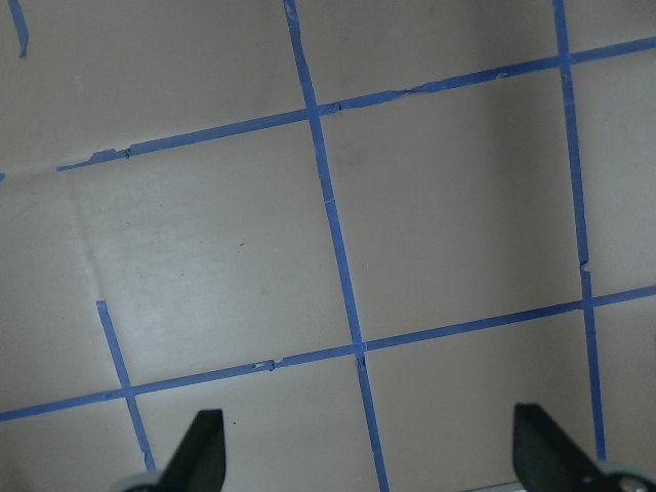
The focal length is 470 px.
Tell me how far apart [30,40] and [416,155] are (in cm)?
36.9

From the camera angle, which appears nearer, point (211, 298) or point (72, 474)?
point (211, 298)

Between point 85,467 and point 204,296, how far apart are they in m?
0.239

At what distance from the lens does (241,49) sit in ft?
1.415

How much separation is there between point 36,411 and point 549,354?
0.544 m

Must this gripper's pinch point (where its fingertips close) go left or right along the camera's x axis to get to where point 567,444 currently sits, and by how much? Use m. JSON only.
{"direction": "right", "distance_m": 0.048}

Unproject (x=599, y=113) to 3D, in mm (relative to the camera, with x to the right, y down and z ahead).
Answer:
(251, -123, 447)

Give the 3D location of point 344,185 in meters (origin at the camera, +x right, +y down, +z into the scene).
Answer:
(0.010, -0.056, 0.457)

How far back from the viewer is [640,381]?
50.3cm

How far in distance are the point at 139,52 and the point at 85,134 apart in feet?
0.303

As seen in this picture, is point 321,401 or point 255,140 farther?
point 321,401

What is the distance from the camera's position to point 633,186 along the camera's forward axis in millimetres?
461

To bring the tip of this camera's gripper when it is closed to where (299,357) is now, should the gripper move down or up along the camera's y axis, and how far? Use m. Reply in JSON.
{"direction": "down", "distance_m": 0.059}

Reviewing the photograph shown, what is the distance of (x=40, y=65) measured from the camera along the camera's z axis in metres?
0.431

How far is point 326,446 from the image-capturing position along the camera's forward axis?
0.512 m

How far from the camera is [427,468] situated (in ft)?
1.707

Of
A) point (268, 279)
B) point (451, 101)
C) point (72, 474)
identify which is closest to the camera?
point (451, 101)

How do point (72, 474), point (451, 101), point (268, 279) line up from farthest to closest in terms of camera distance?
point (72, 474), point (268, 279), point (451, 101)

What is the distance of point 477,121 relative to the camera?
447 mm

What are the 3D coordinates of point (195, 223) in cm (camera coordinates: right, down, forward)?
(-13.5, -1.8, 46.2)

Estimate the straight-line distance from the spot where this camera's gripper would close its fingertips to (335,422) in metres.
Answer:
0.372

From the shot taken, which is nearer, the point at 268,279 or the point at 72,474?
the point at 268,279

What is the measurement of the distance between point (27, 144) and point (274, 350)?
309 millimetres

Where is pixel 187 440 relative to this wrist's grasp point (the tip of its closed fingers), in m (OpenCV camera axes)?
(-0.050, -0.008, -0.034)

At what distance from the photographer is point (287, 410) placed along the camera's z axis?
0.503m

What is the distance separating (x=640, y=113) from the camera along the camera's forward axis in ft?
1.467
